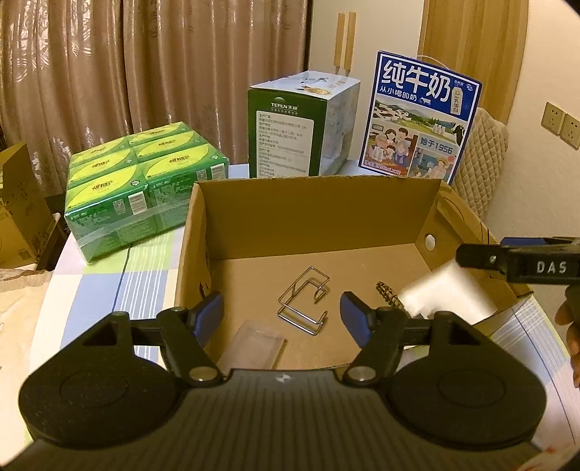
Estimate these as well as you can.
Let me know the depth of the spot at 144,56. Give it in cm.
91.5 cm
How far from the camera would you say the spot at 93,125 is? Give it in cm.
107.1 cm
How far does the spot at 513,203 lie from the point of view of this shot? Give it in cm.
70.9 cm
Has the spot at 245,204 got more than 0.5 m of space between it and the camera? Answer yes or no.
No
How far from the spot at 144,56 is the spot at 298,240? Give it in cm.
116.7 cm
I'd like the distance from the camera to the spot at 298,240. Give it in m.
0.366 m
